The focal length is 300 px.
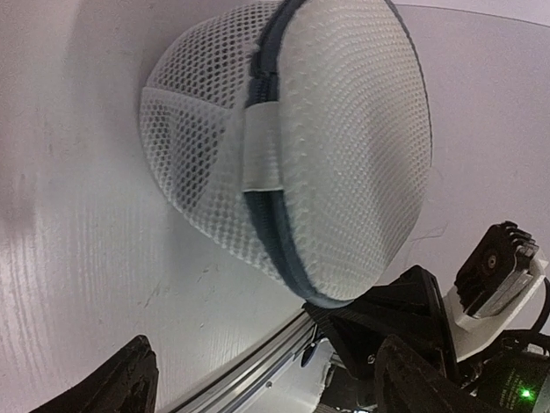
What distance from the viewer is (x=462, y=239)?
65.5cm

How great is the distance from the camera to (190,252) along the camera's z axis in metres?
0.224

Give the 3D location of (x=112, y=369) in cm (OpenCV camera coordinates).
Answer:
(-4.5, 4.6, 6.7)

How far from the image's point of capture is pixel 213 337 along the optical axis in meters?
0.277

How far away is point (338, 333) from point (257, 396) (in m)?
0.293

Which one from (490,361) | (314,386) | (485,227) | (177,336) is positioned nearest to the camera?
(490,361)

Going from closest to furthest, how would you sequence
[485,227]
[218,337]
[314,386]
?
[218,337], [485,227], [314,386]

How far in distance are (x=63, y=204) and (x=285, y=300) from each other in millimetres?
344

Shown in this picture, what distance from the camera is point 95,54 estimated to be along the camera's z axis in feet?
0.399

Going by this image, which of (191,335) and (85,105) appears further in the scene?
(191,335)

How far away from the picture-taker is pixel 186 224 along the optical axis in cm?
21.5

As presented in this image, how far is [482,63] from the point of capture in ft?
1.938

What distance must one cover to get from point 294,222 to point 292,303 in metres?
0.382

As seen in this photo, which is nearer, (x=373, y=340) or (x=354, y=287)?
(x=354, y=287)

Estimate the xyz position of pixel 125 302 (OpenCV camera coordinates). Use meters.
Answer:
(-0.099, 0.064, 0.176)

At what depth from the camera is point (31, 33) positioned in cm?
8.8

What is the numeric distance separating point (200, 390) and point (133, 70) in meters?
0.307

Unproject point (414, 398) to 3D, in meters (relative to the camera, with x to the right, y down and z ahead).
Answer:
(0.040, 0.055, 0.068)

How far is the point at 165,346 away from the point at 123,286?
0.079 metres

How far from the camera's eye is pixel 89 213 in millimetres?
143

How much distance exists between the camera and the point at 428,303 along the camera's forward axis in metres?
0.172

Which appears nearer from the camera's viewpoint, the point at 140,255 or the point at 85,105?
the point at 85,105

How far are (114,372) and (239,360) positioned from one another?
0.309m
